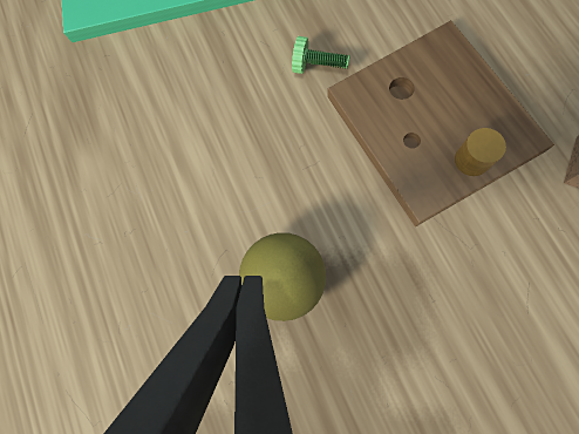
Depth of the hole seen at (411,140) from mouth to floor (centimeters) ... 0.6
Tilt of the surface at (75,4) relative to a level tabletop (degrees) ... 0
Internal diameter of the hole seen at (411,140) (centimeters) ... 0.9
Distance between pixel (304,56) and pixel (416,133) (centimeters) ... 7.3
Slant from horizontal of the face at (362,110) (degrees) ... 0
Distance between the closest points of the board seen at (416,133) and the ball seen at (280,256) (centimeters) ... 5.1
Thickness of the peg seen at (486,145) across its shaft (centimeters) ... 1.7
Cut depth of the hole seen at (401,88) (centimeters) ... 0.9
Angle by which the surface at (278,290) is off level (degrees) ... 23
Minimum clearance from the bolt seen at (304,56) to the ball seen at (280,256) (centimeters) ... 9.3
